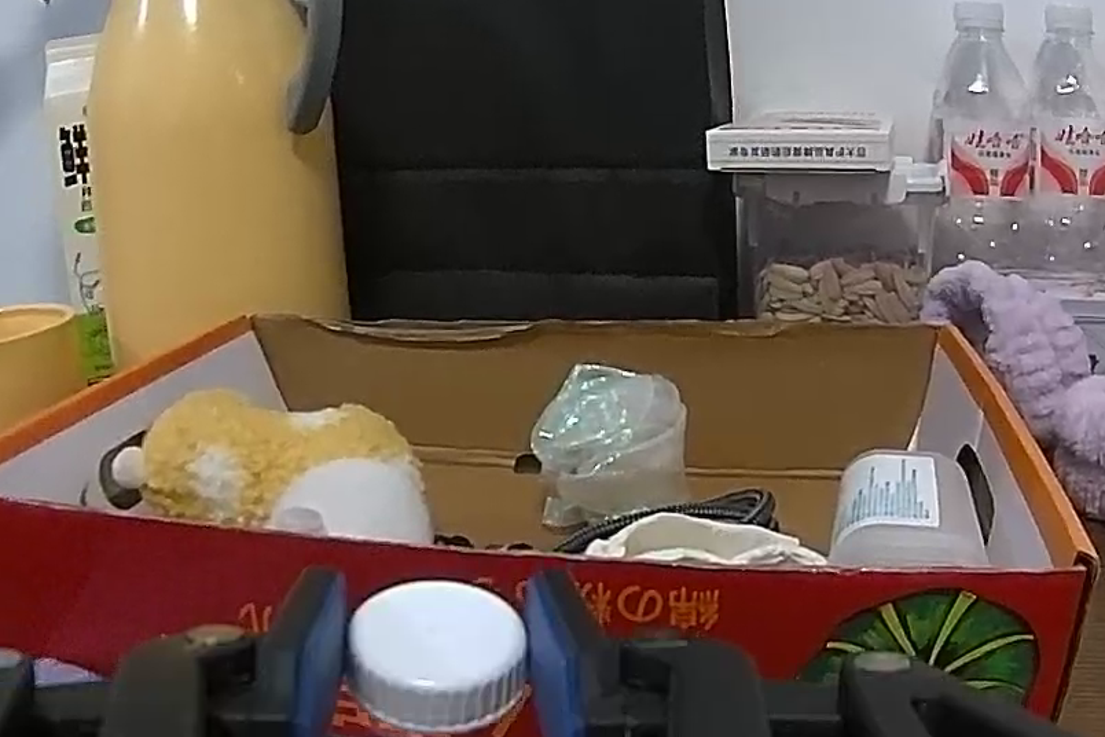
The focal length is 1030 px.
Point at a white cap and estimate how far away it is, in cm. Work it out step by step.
Location: (439, 656)
Endpoints: (351, 661), (527, 661)
Apparent size = 527 − 351 = 176 px
Actual size ≈ 2.1 cm
Depth = focal length × actual size ÷ apparent size = 1030 × 2.1 ÷ 176 = 12.3 cm
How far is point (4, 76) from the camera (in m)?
0.867
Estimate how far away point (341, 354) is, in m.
0.484
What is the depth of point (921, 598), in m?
0.201
